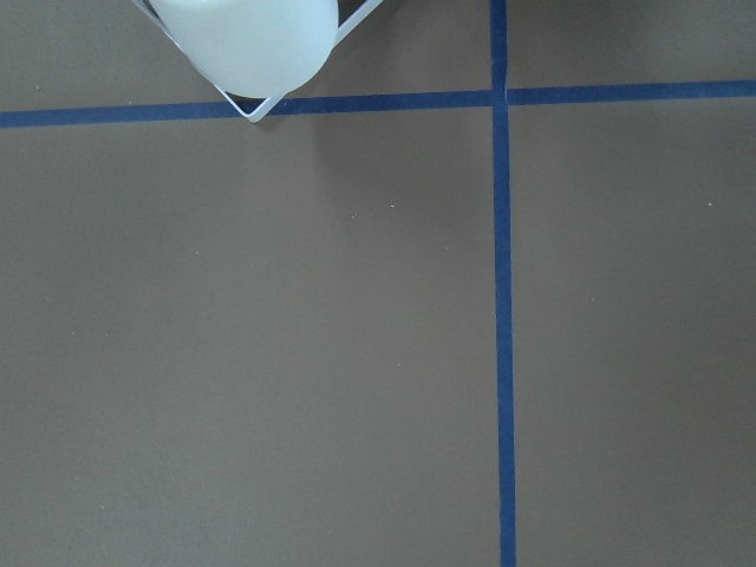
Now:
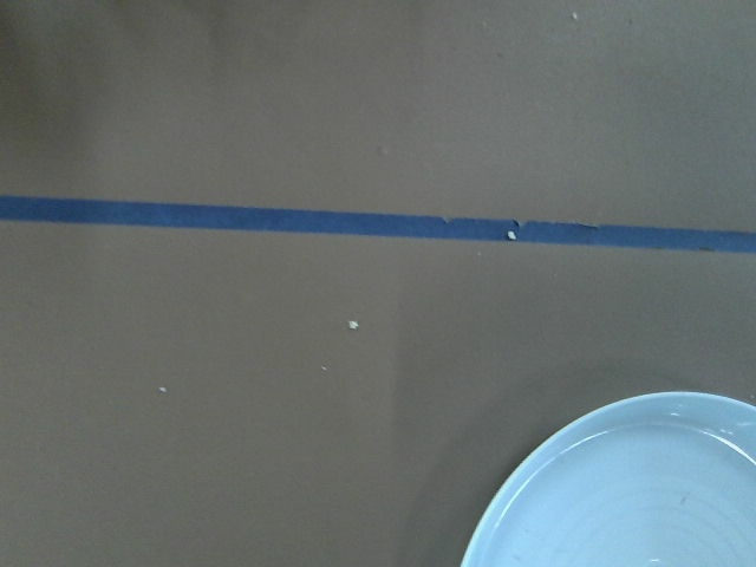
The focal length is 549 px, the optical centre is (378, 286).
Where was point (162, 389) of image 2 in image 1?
[708, 205]
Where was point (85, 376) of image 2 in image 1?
[661, 199]
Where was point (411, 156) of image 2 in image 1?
out of view
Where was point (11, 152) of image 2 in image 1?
[602, 58]
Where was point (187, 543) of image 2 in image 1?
[728, 298]
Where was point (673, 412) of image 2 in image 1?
out of view
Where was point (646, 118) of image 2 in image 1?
out of view
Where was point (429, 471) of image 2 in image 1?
out of view
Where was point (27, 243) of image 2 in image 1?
[619, 117]
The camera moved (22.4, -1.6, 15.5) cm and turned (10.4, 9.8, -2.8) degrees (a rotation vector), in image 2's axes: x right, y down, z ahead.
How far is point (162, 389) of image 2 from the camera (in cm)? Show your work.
Same point in image 1: (708, 205)
Lens distortion: small
With the camera's turn undone = (708, 205) rotated by (-10.4, -9.8, 2.8) degrees = (590, 320)
Parallax in x = 590 − 162 = 428 px
Pixels from centre = 590 − 378 = 212 px
Depth = (focal length × move right − pixels from centre × move ahead) / parallax = (549 × 22.4 − 212 × 15.5) / 428 = (12297.6 − 3286) / 428 = 9011.6 / 428 = 21.1 cm
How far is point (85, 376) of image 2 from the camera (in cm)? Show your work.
Same point in image 1: (661, 199)
Lens distortion: small
With the camera's turn undone = (661, 199) rotated by (-10.4, -9.8, 2.8) degrees = (550, 313)
Parallax in x = 550 − 85 = 465 px
Pixels from centre = 550 − 378 = 172 px
Depth = (focal length × move right − pixels from centre × move ahead) / parallax = (549 × 22.4 − 172 × 15.5) / 465 = (12297.6 − 2666) / 465 = 9631.6 / 465 = 20.7 cm
